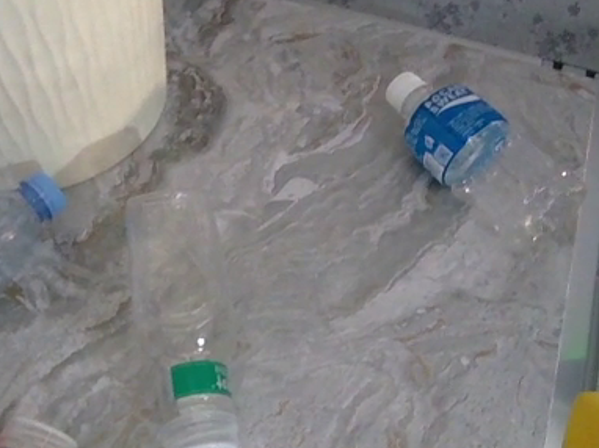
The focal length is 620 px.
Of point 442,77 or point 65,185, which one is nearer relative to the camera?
point 65,185

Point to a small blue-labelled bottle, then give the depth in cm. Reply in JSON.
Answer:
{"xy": [450, 130], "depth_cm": 43.8}

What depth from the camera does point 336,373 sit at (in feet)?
1.27

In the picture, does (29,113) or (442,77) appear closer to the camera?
(29,113)

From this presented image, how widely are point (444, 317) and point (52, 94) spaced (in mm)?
292

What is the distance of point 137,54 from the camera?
0.42 metres

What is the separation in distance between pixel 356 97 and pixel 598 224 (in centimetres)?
21.3

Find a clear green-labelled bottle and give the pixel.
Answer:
(187, 361)

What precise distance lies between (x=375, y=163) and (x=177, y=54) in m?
0.21

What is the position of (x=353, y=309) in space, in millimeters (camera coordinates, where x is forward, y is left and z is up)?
(414, -35, -56)

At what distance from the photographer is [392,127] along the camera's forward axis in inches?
20.32

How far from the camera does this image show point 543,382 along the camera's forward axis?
39.2cm

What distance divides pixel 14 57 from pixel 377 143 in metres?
0.28

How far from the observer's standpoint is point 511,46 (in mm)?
657

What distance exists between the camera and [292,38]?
581 millimetres

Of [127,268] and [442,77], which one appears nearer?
[127,268]

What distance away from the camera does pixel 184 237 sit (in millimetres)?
404

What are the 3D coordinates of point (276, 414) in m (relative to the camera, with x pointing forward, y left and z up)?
(0.370, 0.014, -0.113)

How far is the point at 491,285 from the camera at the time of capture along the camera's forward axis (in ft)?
1.42
